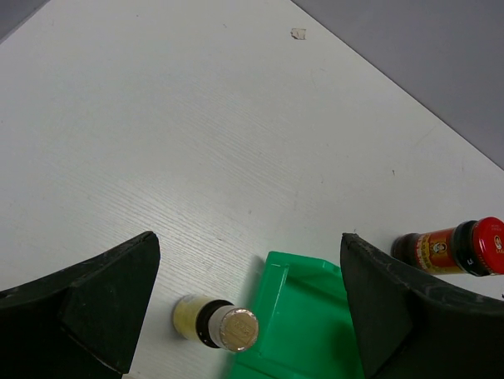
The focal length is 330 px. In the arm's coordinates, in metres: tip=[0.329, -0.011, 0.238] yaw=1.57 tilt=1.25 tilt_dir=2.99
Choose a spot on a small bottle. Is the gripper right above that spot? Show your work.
Small bottle: pixel (205, 320)
Going straight down, the gripper lands at: (164, 280)
Gap right in the picture ≈ 0.015 m
Gap up in the picture ≈ -0.037 m
Picture right, in the arm's axes = (cos(yaw), sin(yaw)) = (cos(1.57), sin(1.57)) = (0.001, 1.000)
Picture up, in the arm's axes = (-sin(yaw), cos(yaw)) = (-1.000, 0.001)
Move = gap right × picture right + gap up × picture up = 0.015 × (0.001, 1.000) + (-0.037) × (-1.000, 0.001) = (0.037, 0.015) m
New position = tip + move = (0.329, -0.011) + (0.037, 0.015) = (0.366, 0.004) m
Length of the move = √(0.037² + 0.015²) = 0.040 m
Lined up (within 0.02 m)? 0.040 ≥ 0.02, so no
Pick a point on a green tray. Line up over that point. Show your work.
Green tray: pixel (303, 356)
Going straight down, the gripper lands at: (164, 280)
Gap right in the picture ≈ 0.166 m
Gap up in the picture ≈ -0.079 m
Picture right, in the arm's axes = (cos(yaw), sin(yaw)) = (cos(1.57), sin(1.57)) = (0.001, 1.000)
Picture up, in the arm's axes = (-sin(yaw), cos(yaw)) = (-1.000, 0.001)
Move = gap right × picture right + gap up × picture up = 0.166 × (0.001, 1.000) + (-0.079) × (-1.000, 0.001) = (0.079, 0.166) m
New position = tip + move = (0.329, -0.011) + (0.079, 0.166) = (0.408, 0.155) m
Length of the move = √(0.079² + 0.166²) = 0.184 m
Lined up already (within 0.02 m)? 0.184 ≥ 0.02, so no
